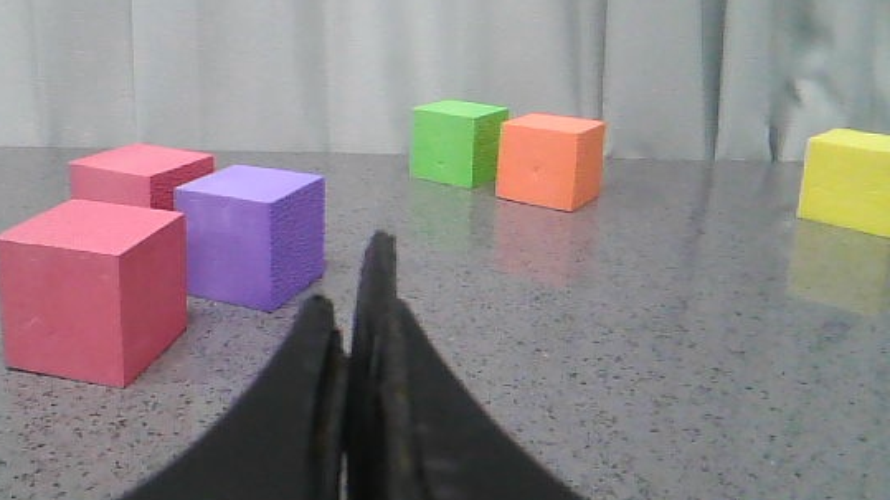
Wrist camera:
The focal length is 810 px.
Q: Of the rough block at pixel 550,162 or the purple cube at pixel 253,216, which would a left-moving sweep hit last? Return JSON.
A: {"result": "the purple cube"}
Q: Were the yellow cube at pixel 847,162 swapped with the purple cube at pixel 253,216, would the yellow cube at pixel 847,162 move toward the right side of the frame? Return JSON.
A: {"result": "no"}
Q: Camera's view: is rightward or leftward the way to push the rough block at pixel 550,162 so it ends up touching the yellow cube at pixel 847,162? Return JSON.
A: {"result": "rightward"}
